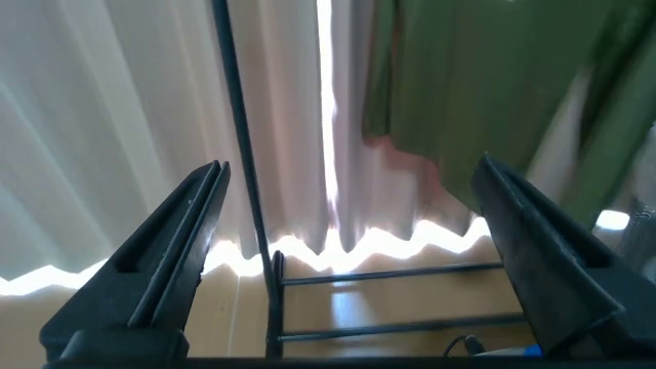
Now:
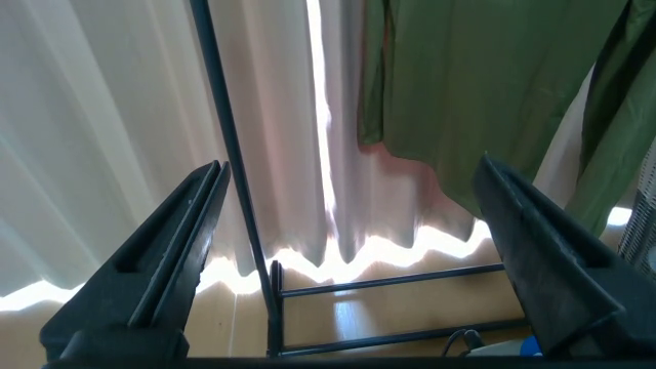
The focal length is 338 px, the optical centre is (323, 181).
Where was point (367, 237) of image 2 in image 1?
[367, 228]
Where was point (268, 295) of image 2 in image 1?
[269, 282]
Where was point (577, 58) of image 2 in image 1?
[573, 58]
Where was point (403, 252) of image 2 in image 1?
[401, 244]
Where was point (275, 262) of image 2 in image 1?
[277, 252]
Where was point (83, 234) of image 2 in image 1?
[94, 215]
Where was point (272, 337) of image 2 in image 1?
[272, 323]
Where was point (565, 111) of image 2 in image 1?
[561, 108]
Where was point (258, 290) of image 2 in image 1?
[261, 274]
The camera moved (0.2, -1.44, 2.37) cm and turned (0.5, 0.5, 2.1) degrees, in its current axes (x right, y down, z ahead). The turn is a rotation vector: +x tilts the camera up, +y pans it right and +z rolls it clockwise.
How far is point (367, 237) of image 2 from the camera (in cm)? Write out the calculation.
Same point in image 1: (367, 228)
Lens distortion: small
With the camera's turn undone = (367, 228) rotated by (-0.5, -0.5, -2.1) degrees = (366, 229)
Shift in y = 229 - 237 = -8 px, too small to triangulate
Estimated depth ≈ 96.2 cm
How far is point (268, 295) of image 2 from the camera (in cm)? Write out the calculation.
Same point in image 1: (269, 282)
Lens distortion: small
With the camera's turn undone = (269, 282) rotated by (-0.5, -0.5, -2.1) degrees = (270, 287)
Shift in y = 287 - 295 = -8 px, too small to triangulate
Estimated depth ≈ 75.9 cm
